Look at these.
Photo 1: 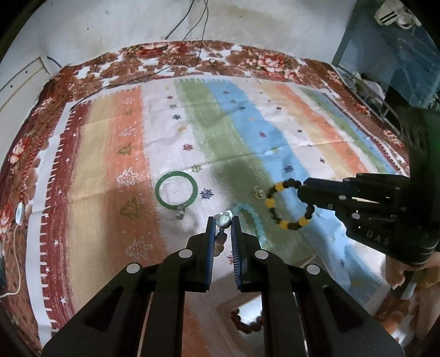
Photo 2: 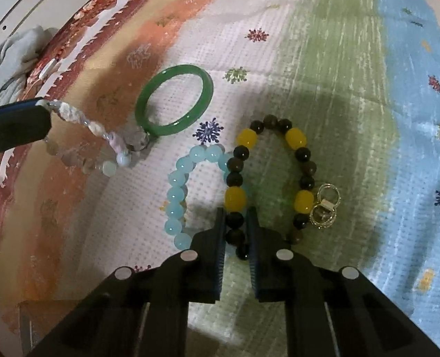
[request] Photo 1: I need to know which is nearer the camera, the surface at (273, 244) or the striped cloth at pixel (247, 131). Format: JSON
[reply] {"estimate": "surface at (273, 244)"}
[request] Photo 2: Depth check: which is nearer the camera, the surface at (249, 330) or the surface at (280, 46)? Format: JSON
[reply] {"estimate": "surface at (249, 330)"}
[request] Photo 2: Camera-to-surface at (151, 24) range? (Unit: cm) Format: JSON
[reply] {"estimate_cm": 23.3}
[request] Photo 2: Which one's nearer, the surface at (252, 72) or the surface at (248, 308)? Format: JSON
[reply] {"estimate": "surface at (248, 308)"}
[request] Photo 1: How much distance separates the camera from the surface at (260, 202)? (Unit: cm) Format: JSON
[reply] {"estimate_cm": 29.8}
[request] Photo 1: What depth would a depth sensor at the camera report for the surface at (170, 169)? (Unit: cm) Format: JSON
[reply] {"estimate_cm": 30.5}
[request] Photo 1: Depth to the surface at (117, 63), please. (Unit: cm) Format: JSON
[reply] {"estimate_cm": 53.4}
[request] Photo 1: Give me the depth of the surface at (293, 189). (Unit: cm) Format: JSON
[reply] {"estimate_cm": 32.8}
